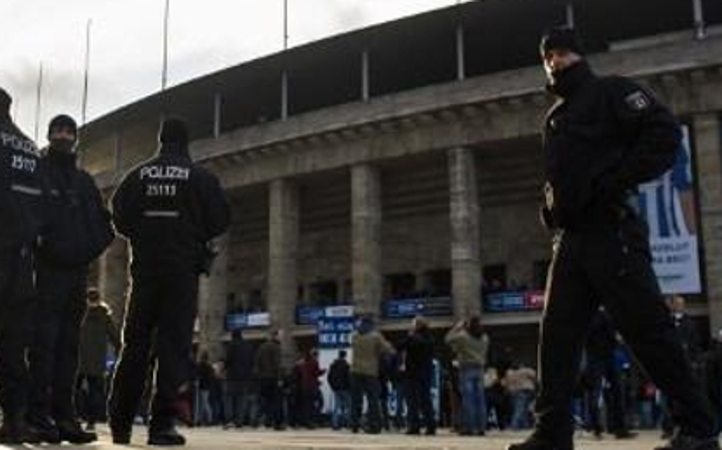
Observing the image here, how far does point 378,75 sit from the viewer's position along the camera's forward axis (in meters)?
37.8

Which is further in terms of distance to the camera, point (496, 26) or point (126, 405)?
point (496, 26)

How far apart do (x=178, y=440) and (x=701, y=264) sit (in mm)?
23691

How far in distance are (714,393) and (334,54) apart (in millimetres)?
23167

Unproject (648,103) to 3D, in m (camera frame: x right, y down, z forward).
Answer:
(1.30, -0.57, 5.07)

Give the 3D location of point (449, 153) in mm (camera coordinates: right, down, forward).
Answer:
(2535, -2121, 31449)

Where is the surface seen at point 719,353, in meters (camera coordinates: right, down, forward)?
(5.04, 1.82, 16.09)

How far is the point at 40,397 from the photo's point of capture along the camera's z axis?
5.79 m

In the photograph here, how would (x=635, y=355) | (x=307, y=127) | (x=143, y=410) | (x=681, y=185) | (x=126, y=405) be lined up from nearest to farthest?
(x=635, y=355)
(x=126, y=405)
(x=143, y=410)
(x=681, y=185)
(x=307, y=127)

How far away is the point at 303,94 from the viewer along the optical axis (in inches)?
1545

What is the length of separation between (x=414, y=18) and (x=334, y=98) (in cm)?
535

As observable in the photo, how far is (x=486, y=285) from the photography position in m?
32.5

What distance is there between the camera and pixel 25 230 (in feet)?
17.1

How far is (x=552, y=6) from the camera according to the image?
33111mm

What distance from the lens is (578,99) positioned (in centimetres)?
519

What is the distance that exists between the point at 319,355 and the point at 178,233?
19.9 metres

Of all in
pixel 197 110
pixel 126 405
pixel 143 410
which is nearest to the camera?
pixel 126 405

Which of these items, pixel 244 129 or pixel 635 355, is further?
pixel 244 129

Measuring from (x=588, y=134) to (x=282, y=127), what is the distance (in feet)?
96.3

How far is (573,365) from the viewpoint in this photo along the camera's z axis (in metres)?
5.20

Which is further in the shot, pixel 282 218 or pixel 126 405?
pixel 282 218

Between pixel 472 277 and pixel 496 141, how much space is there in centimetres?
397

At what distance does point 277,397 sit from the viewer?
21581 mm
